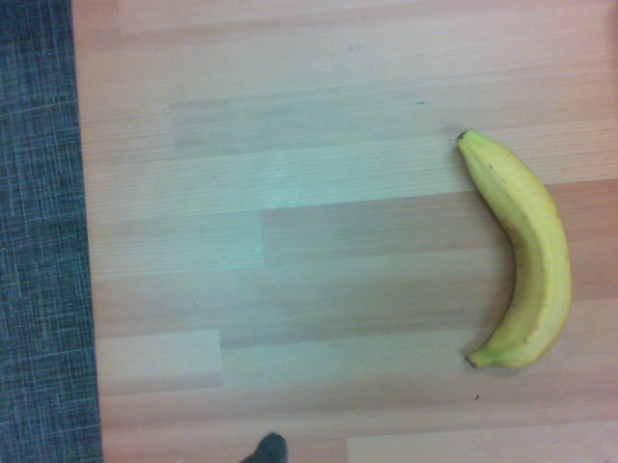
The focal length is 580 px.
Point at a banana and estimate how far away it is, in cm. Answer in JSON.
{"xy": [524, 258], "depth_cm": 41.1}
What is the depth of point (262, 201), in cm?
44.3
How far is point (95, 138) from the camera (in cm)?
45.0
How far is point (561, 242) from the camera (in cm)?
40.0
